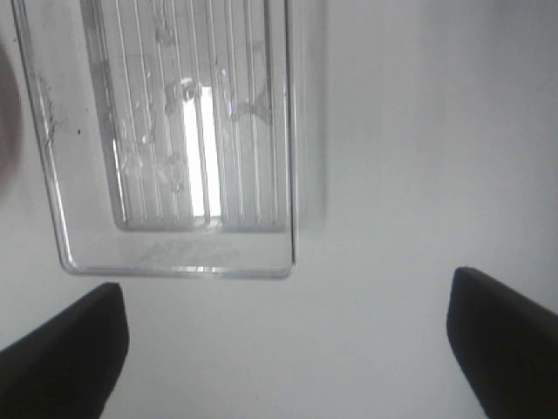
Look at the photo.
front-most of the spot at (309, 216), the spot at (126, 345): the spot at (126, 345)
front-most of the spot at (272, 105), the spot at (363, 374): the spot at (272, 105)
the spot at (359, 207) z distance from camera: 279 millimetres
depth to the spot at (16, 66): 276 millimetres
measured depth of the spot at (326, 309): 301 millimetres
